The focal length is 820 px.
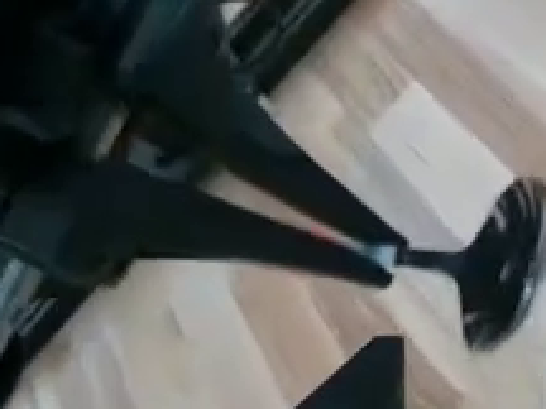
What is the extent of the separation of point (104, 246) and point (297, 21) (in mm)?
415

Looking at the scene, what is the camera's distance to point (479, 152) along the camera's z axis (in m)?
0.437

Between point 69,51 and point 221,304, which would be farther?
point 221,304

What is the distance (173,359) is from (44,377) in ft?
0.466

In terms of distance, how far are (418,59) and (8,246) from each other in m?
0.358

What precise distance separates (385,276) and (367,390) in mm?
124

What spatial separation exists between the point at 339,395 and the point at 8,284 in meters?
0.138

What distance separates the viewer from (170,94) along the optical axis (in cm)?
19.8

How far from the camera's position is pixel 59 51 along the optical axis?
193mm

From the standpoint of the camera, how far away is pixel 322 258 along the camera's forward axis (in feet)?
0.673

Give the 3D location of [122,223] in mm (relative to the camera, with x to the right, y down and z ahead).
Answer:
(-34, 5, 197)

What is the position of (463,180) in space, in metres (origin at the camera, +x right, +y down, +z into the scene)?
(0.104, -0.013, 0.435)

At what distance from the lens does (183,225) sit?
7.88 inches

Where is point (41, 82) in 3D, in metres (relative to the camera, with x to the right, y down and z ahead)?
(-0.050, -0.027, 0.192)

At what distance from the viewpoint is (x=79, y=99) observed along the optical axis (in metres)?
0.194

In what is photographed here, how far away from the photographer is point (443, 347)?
0.397 meters

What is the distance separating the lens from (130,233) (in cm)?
19.7

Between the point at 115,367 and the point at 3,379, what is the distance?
1.179ft

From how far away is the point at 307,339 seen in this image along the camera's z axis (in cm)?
46.5
